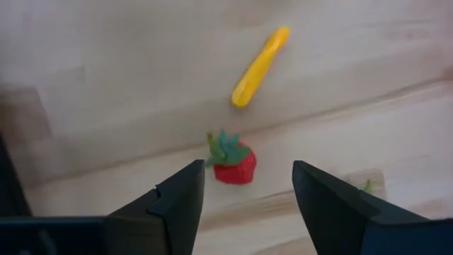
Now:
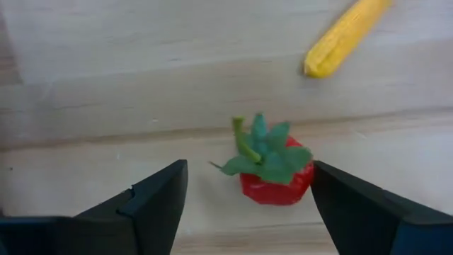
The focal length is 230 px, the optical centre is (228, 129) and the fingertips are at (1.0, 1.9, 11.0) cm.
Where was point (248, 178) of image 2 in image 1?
[218, 169]
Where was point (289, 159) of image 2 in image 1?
[240, 153]
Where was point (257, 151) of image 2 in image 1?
[222, 151]
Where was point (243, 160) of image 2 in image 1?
[215, 158]
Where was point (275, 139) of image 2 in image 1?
[232, 144]
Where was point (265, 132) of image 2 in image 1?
[226, 140]
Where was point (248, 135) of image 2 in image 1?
[216, 143]
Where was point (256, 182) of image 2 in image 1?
[223, 170]
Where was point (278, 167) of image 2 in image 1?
[235, 159]
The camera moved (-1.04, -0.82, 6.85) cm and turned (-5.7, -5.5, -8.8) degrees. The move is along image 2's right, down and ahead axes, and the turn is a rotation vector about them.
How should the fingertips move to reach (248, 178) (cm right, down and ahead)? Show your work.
Match in image 1: (218, 169)
Lens distortion: small
With the camera's turn undone = (218, 169) rotated by (5.7, 5.5, 8.8) degrees = (236, 146)
Disparity in y = 146 - 178 = -32 px
Pixels from centre = 146 - 129 = 17 px
Depth = (focal length * move down - pixels from centre * move ahead) / disparity = (230 * (-0.82) - 17 * 6.85) / (-32) = (-188.6 - 116.45) / (-32) = -305.05 / (-32) = 9.5 cm
Right of the camera = (x - centre x) * depth / focal length = (248 - 228) * 9.5 / 230 = 0.8 cm
Down from the camera = (y - centre y) * depth / focal length = (178 - 129) * 9.5 / 230 = 2.0 cm
Offset = (right, down, depth) - fingertips = (0.8, 2.0, 9.5) - (1.0, 1.9, 11.0) = (-0.2, 0.1, -1.5) cm
Between the fingers? yes
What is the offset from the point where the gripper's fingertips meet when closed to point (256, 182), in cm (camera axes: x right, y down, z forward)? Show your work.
Match in image 1: (223, 170)
Lens distortion: small
With the camera's turn undone = (223, 170) rotated by (5.7, 5.5, 8.8) degrees = (241, 147)
Disparity in y = 147 - 182 = -35 px
Pixels from centre = 147 - 129 = 18 px
Depth = (focal length * move down - pixels from centre * move ahead) / disparity = (230 * (-0.82) - 18 * 6.85) / (-35) = (-188.6 - 123.3) / (-35) = -311.9 / (-35) = 8.9 cm
Right of the camera = (x - centre x) * depth / focal length = (256 - 228) * 8.9 / 230 = 1.1 cm
Down from the camera = (y - centre y) * depth / focal length = (182 - 129) * 8.9 / 230 = 2.1 cm
Offset = (right, down, depth) - fingertips = (1.1, 2.1, 8.9) - (1.0, 1.9, 11.0) = (0.1, 0.2, -2.1) cm
Between the fingers? yes
